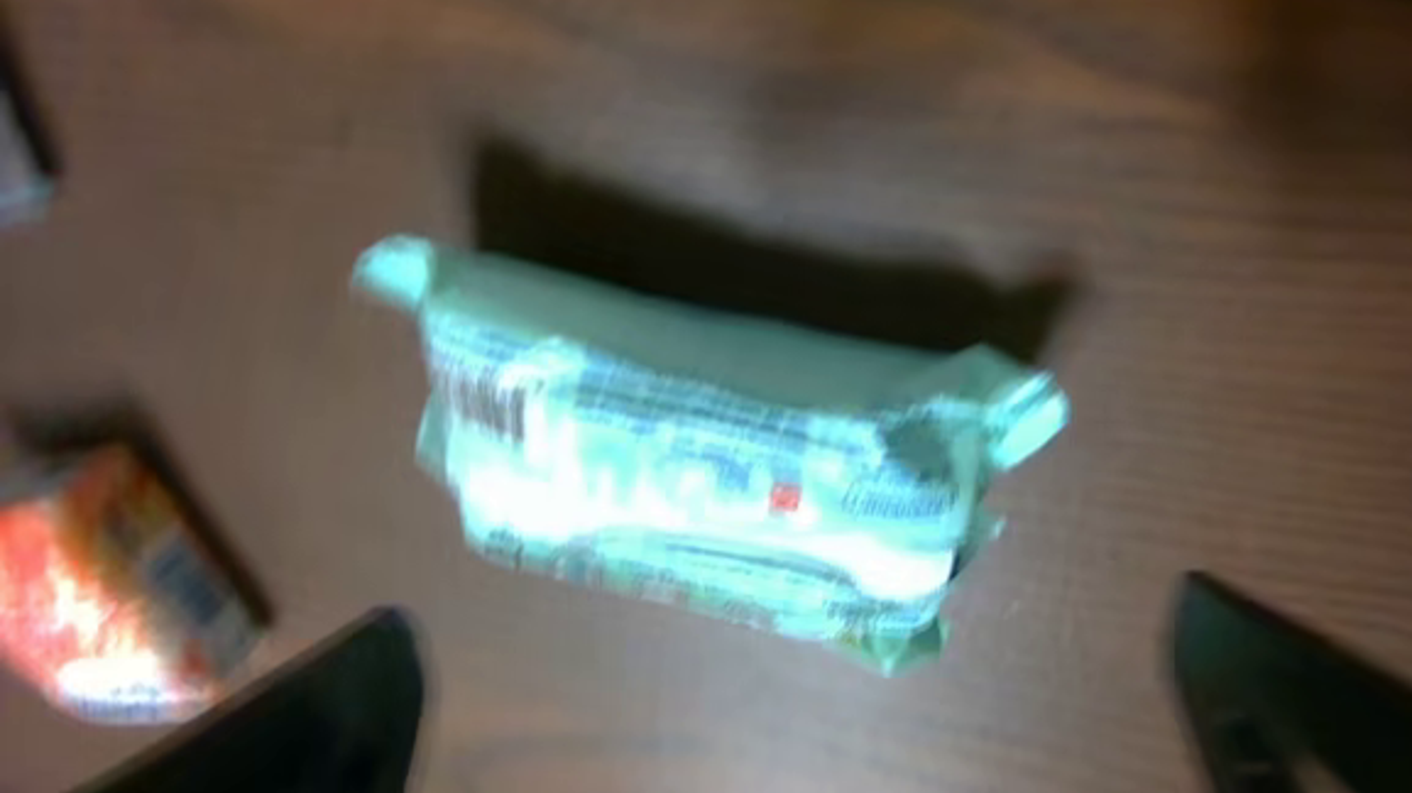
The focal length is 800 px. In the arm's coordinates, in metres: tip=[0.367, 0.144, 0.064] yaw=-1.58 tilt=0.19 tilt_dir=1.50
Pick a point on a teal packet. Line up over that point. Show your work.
Teal packet: at (725, 463)
Where the gripper would land: (827, 471)
Gap right in the image: about -0.017 m
Gap up in the image: about 0.000 m
Image right, in the arm's axes = (cos(yaw), sin(yaw)) = (cos(-1.58), sin(-1.58)) = (-0.009, -1.000)
Image up, in the arm's axes = (-sin(yaw), cos(yaw)) = (1.000, -0.009)
Move = gap right * image right + gap up * image up = -0.017 * (-0.009, -1.000) + 0.000 * (1.000, -0.009) = (0.000, 0.017) m
Goal = tip + move = (0.367, 0.144) + (0.000, 0.017) = (0.367, 0.161) m
Length of the move = sqrt(0.000^2 + 0.017^2) = 0.017 m
Lined up before moving (within 0.02 m)? 0.017 < 0.02, so yes
